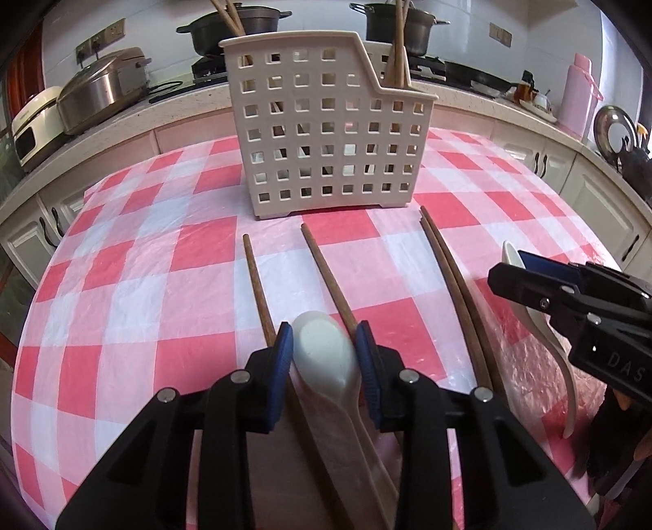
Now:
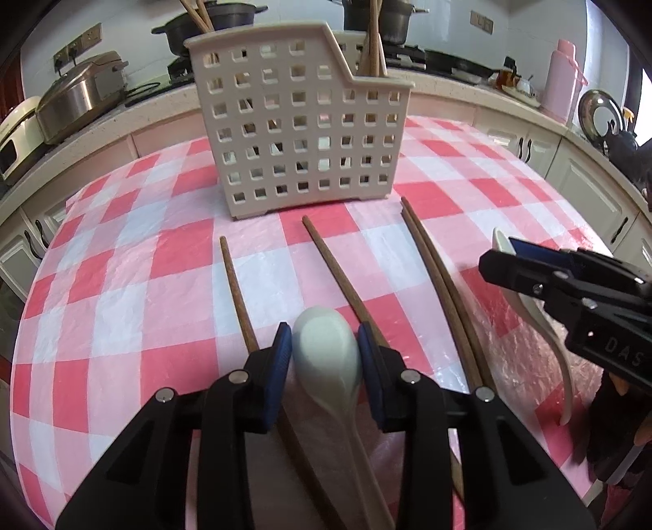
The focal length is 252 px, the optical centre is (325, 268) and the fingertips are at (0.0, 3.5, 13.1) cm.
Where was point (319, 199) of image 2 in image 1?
[342, 204]
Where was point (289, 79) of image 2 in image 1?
[320, 85]
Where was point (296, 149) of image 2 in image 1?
[322, 153]
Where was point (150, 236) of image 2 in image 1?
[172, 230]
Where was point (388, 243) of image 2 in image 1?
[407, 249]
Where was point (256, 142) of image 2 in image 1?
[284, 145]
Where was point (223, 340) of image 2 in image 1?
[243, 334]
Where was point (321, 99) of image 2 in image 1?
[349, 107]
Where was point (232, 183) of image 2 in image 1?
[258, 183]
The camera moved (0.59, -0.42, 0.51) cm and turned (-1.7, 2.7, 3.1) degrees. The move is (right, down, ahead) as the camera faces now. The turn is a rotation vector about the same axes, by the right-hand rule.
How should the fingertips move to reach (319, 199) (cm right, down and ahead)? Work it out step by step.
Same point in image 1: (342, 204)
Lens distortion: small
Without the rotation = (342, 204) rotated by (1.7, -2.7, -3.1) degrees = (326, 196)
Shift in x = 326 - 319 = 7 px, too small to triangulate
Depth: about 20.2 cm
Right of the camera: about -0.5 cm
Down from the camera: about -5.7 cm
From the fingertips = (right, down, depth) - fingertips = (-0.5, -5.7, 20.2) - (0.0, 3.5, 13.1) = (-0.5, -9.2, 7.1) cm
Is that point where the fingertips would close? no
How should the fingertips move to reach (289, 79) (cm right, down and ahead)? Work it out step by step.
Same point in image 1: (320, 85)
Lens distortion: too large to triangulate
Depth: about 12.1 cm
Right of the camera: about -2.2 cm
Down from the camera: about -11.5 cm
From the fingertips = (right, down, depth) - fingertips = (-2.2, -11.5, 12.1) - (0.0, 3.5, 13.1) = (-2.2, -15.0, -1.0) cm
Is that point where the fingertips would close? no
